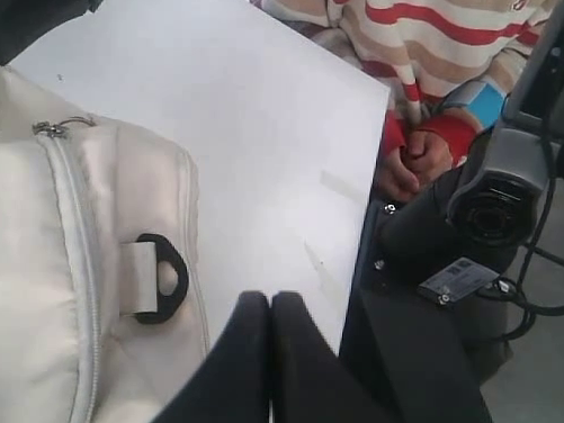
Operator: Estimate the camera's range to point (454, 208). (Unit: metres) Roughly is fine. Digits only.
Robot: 0.43
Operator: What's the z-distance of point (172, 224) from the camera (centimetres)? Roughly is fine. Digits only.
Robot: 28
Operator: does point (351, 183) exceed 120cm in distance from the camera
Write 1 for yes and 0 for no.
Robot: 0
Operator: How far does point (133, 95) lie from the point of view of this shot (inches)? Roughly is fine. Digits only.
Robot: 20
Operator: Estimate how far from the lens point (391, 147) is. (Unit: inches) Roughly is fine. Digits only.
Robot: 27
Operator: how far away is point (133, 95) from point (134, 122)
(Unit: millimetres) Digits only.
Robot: 32
